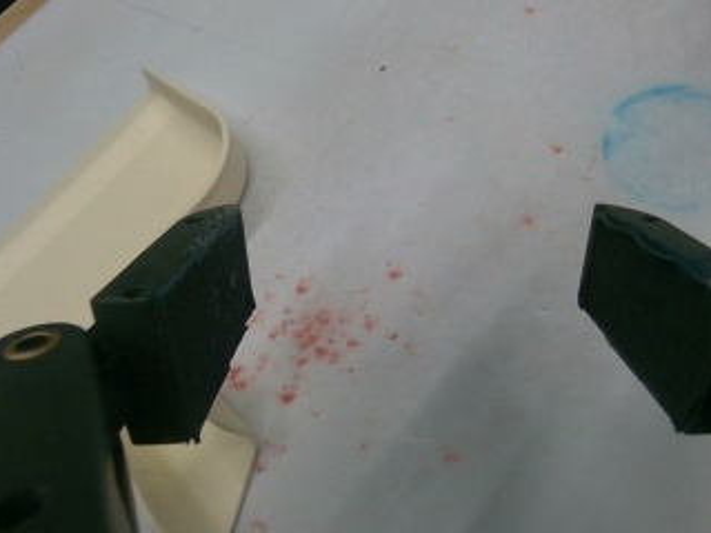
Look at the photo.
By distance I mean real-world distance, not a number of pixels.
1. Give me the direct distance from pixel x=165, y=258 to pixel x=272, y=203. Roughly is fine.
around 104 mm
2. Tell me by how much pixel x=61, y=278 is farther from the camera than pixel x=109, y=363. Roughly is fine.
around 131 mm
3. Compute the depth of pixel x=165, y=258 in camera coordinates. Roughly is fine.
around 88 mm
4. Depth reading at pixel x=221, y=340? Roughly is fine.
around 97 mm
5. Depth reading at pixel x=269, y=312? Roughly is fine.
around 167 mm
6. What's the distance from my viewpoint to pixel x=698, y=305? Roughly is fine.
around 70 mm
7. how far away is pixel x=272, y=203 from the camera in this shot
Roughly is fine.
around 189 mm
